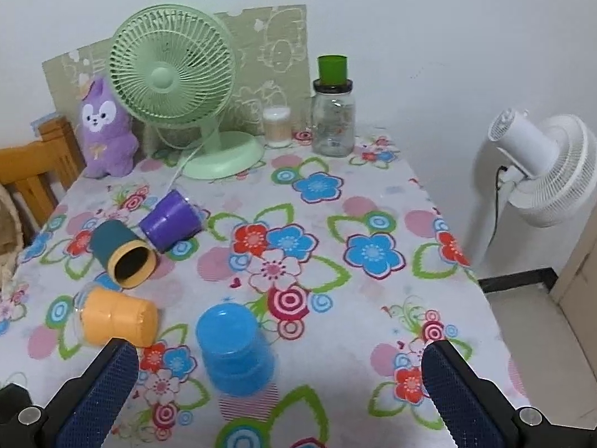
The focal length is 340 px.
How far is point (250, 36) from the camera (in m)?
0.600
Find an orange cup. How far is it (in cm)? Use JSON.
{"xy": [118, 318], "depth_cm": 32.8}
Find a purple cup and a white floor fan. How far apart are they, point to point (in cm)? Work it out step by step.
Purple cup: pixel (171, 220), depth ~ 45.2 cm
White floor fan: pixel (543, 168), depth ~ 57.5 cm
Gap across the image ~ 74.3 cm
Depth gap = 57.5 - 45.2 = 12.3 cm
Straight-line distance = sqrt(gap across the image**2 + depth gap**2) = sqrt(74.3**2 + 12.3**2) = 75.3 cm
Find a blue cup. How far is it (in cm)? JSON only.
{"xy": [235, 351], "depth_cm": 26.4}
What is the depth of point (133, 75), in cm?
44.9
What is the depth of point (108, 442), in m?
0.273
